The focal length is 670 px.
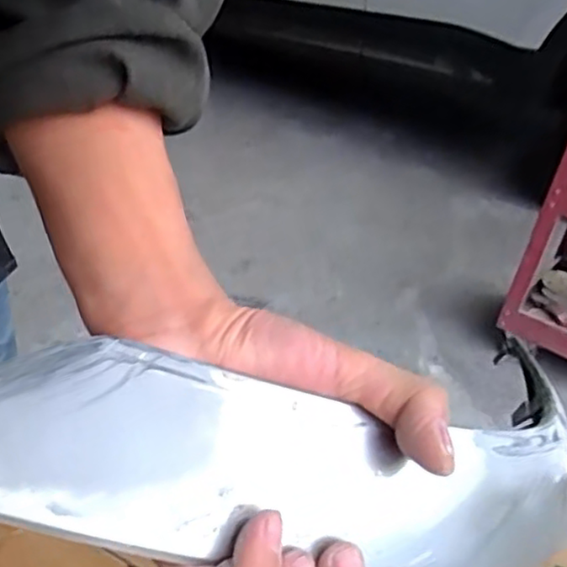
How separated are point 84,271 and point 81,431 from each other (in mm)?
71

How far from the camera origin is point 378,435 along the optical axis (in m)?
0.245

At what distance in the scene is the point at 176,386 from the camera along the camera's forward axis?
21.8 cm

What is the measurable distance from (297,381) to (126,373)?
0.060 metres

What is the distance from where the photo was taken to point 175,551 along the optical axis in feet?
0.675

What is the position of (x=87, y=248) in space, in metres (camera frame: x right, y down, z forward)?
(-0.076, -0.013, 0.253)

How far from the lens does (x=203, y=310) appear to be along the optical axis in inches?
9.53

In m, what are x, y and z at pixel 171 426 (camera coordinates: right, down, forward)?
(-0.037, 0.047, 0.213)

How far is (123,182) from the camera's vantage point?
26.8 cm

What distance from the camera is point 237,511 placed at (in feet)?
0.705

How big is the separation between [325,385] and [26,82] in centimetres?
17.0

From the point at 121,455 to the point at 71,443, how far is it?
0.016m

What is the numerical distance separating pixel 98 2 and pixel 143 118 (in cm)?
4.7

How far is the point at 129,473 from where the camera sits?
0.670 ft

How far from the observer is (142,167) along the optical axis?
10.88 inches

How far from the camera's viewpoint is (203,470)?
0.697 ft

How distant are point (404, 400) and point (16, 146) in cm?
19.7

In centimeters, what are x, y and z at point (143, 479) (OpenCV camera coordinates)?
(-4.5, 6.3, 20.5)
